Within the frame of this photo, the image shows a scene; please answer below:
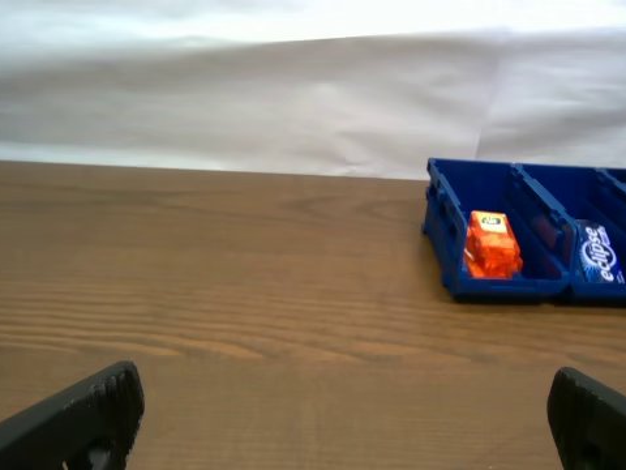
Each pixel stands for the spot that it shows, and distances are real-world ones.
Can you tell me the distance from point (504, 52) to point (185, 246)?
0.461 meters

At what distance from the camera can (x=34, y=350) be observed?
0.336 m

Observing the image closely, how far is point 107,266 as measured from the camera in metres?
0.431

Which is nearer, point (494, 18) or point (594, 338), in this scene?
point (594, 338)

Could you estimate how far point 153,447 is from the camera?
0.269 metres

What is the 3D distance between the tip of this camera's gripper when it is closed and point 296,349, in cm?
25.2

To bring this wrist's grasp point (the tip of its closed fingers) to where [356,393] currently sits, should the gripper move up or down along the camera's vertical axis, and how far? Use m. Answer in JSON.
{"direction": "down", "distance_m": 0.079}

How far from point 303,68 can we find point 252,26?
0.080 m

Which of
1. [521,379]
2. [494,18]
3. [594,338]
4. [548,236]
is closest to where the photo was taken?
[521,379]

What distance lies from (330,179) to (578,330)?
14.86 inches

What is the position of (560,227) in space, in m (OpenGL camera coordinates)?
(0.220, 0.006, -0.362)

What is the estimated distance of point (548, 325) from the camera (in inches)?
14.40

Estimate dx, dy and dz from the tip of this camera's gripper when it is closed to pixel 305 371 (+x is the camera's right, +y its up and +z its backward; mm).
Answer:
(-11, -68, -225)

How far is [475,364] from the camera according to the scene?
0.327 m

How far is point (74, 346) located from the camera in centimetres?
34.1

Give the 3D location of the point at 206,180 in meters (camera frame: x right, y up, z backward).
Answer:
(-0.151, 0.077, -0.613)

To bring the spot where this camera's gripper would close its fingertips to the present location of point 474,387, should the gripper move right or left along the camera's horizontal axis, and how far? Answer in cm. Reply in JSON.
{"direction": "right", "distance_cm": 11.5}

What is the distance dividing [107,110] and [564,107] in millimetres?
636

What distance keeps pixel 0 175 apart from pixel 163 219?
0.275 metres

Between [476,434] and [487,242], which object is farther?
[487,242]

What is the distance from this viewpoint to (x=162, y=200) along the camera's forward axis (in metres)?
0.557

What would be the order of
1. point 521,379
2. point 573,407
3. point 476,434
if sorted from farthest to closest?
1. point 521,379
2. point 476,434
3. point 573,407

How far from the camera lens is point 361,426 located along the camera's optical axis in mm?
281

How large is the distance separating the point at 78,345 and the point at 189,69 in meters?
0.385

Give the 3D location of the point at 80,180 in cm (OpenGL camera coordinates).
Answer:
(-32.0, 7.5, -59.9)

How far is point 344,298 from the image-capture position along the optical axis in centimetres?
39.6
